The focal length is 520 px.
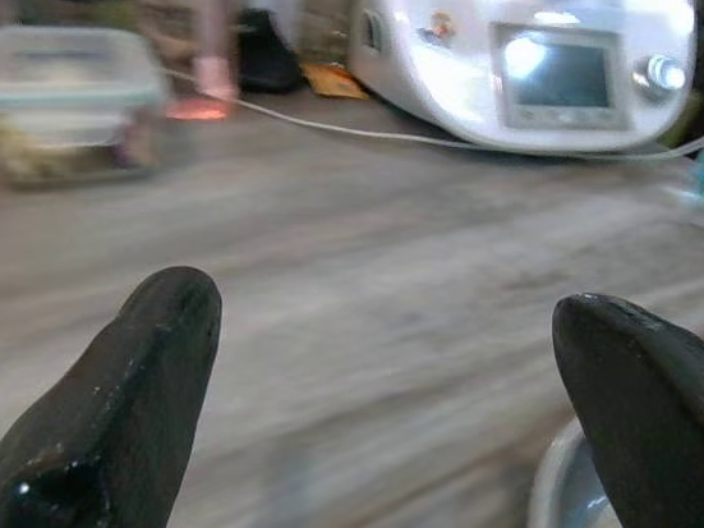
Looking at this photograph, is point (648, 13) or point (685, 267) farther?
point (648, 13)

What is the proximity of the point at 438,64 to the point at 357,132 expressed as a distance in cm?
8.6

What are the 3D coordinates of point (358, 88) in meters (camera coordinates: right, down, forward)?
(0.006, -0.176, 0.523)

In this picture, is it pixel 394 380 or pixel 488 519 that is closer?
pixel 488 519

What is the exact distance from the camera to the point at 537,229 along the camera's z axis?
350 mm

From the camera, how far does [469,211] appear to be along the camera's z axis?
35.8 centimetres

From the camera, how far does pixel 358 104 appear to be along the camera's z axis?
1.663ft

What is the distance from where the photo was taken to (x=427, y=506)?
175 millimetres

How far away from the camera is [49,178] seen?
0.999 ft

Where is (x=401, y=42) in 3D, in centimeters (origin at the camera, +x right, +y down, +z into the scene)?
(3.8, -17.1, 40.2)

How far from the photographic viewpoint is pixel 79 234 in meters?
0.28

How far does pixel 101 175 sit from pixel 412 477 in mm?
258

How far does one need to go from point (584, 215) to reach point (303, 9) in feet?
1.12

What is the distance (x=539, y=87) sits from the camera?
0.42 metres

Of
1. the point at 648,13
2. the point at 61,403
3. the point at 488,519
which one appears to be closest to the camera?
the point at 61,403

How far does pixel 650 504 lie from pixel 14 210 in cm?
32.2

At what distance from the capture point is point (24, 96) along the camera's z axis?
0.28 metres

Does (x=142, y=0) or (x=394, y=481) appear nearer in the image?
(x=394, y=481)

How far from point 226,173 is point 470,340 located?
20.5 centimetres

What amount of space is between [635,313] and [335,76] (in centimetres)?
49.5

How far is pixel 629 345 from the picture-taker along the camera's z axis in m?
0.08

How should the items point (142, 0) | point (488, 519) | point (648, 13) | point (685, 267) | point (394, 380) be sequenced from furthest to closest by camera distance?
point (648, 13)
point (142, 0)
point (685, 267)
point (394, 380)
point (488, 519)

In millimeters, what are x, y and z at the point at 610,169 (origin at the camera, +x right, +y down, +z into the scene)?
(230, -84, 460)
